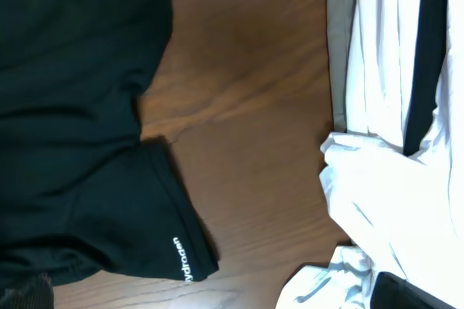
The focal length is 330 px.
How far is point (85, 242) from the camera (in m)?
0.34
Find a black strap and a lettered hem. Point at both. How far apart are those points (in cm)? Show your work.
Black strap: at (419, 70), depth ≈ 31.2 cm
Lettered hem: at (176, 259), depth ≈ 33.2 cm
Gap across the image ≈ 30.3 cm
Depth gap = 33.2 - 31.2 = 2.0 cm
Straight-line distance = √(gap across the image² + depth gap²) = √(30.3² + 2.0²) = 30.4 cm
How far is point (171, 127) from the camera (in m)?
0.35
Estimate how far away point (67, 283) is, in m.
0.34
